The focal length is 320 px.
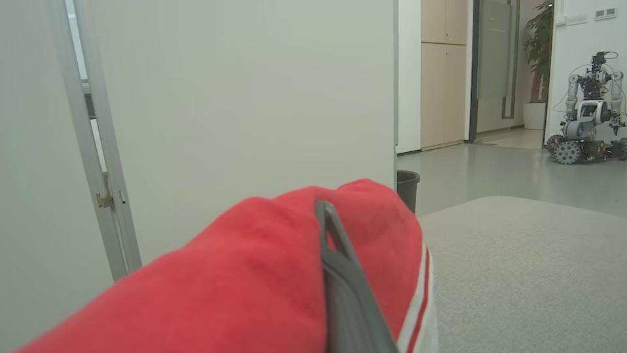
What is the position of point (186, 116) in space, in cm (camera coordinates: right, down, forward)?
(-34.3, -16.1, 85.5)

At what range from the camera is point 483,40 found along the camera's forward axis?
159.48 inches

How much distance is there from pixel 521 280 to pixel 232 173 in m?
0.736

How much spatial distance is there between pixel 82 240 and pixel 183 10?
0.639 m

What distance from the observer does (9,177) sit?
666mm

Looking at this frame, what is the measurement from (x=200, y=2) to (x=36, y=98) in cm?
45.7

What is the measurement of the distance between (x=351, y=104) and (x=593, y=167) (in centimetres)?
274.6

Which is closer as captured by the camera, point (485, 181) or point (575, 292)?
point (575, 292)

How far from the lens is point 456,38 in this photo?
3.825 metres

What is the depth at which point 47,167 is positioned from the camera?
704mm

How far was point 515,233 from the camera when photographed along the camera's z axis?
712 mm

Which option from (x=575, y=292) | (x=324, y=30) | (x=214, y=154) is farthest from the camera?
(x=324, y=30)

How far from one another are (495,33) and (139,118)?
4.589 m

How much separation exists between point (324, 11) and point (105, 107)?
708 millimetres

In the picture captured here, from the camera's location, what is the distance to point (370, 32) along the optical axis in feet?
3.737

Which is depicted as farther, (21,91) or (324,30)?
(324,30)

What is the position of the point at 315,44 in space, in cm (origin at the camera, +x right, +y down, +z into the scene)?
(0.6, -42.0, 103.1)

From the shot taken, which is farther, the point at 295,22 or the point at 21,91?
the point at 295,22

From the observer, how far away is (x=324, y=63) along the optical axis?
1.061 metres

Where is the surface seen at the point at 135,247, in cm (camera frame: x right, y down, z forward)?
(-47.9, 19.2, 83.1)

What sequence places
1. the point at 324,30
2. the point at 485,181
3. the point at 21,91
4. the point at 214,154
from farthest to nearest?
the point at 485,181, the point at 324,30, the point at 214,154, the point at 21,91

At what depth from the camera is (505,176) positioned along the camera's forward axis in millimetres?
2690

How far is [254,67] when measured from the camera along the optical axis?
3.071 ft
